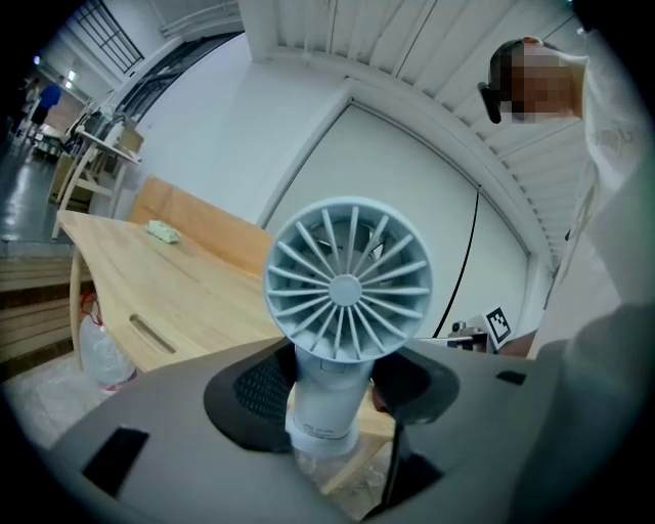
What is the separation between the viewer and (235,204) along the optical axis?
0.882m

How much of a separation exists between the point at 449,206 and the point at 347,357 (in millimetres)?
1801

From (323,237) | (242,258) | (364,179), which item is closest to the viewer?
(323,237)

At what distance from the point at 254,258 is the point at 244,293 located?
1.133 feet

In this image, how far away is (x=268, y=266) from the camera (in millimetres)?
57

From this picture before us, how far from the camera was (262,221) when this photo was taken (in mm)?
965

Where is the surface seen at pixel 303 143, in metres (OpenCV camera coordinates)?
(-0.177, -0.831, 0.921)

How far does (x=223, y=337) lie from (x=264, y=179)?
0.955 meters

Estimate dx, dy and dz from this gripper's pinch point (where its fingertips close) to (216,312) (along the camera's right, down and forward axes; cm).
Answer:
(-31.2, 8.4, 24.4)

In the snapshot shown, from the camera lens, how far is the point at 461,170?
1256mm

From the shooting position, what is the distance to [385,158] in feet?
3.910

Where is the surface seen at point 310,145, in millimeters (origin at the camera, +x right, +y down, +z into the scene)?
(-139, -898, 1023)

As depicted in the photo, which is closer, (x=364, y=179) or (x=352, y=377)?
(x=352, y=377)

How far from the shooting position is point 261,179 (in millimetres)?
898

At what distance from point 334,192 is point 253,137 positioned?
748mm

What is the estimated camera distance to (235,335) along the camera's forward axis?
0.321 metres

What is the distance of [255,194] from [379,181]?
3.196 feet

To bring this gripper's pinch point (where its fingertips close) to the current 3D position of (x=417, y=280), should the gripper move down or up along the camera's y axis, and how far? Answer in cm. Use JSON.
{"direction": "up", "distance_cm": 4.6}

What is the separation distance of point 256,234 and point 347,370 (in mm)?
939

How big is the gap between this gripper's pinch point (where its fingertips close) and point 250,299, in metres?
0.542

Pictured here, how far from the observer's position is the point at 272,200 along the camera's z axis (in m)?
0.954

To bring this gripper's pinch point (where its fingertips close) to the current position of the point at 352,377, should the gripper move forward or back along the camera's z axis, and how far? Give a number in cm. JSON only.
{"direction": "back", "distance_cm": 4.4}

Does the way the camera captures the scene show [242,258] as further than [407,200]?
No

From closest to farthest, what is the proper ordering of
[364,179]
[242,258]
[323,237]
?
[323,237] < [242,258] < [364,179]

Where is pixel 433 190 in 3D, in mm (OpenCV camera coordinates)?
(1005, -685, 1241)

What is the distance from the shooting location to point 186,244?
0.679m

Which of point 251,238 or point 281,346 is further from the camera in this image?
point 251,238
